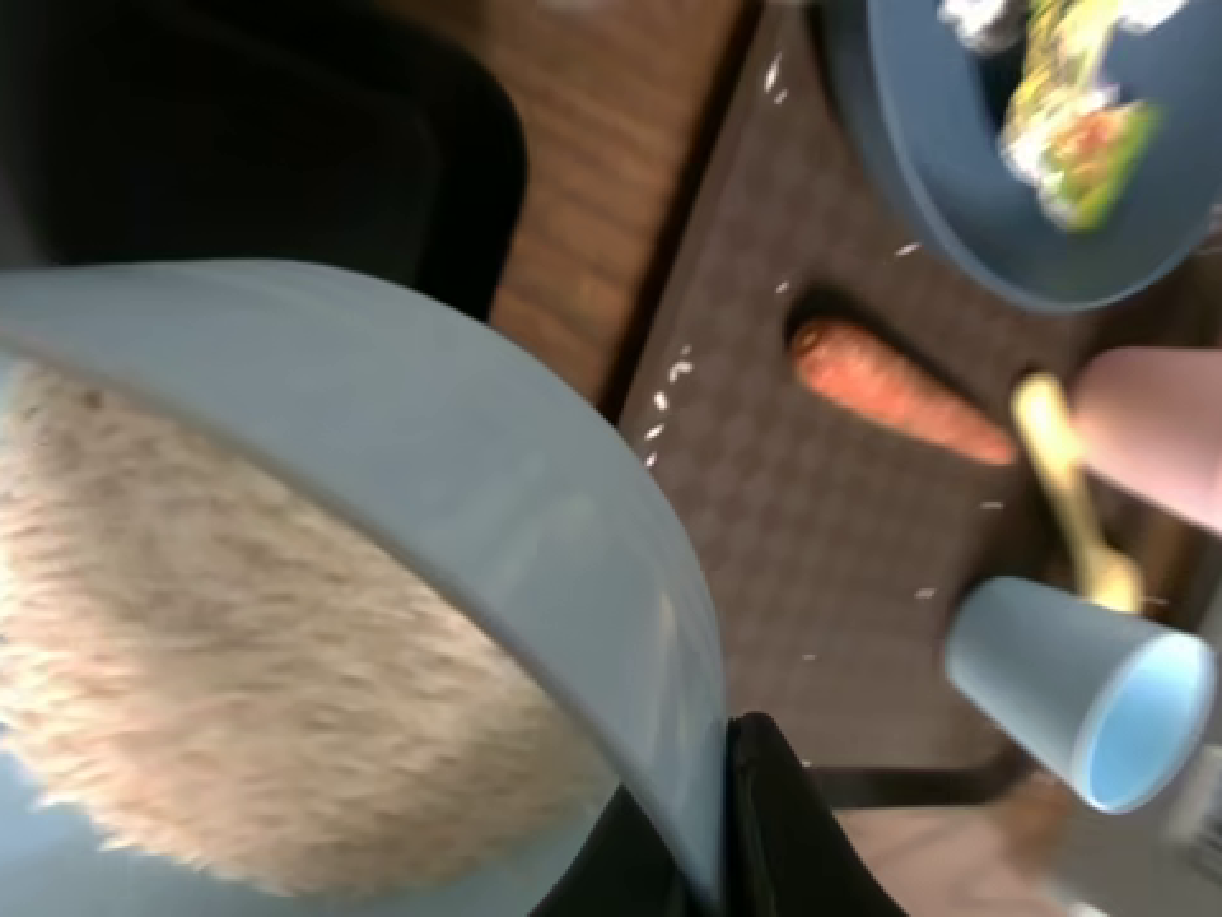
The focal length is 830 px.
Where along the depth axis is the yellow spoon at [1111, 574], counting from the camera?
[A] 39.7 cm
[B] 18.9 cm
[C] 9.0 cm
A
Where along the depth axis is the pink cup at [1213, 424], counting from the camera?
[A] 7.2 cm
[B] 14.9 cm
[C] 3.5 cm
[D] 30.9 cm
D
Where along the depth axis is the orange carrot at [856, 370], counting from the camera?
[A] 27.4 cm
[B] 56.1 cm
A
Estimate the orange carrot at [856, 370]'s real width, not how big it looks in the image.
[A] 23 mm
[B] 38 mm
A
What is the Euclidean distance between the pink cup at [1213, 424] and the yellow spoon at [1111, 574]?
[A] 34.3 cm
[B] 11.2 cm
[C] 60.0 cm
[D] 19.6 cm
B
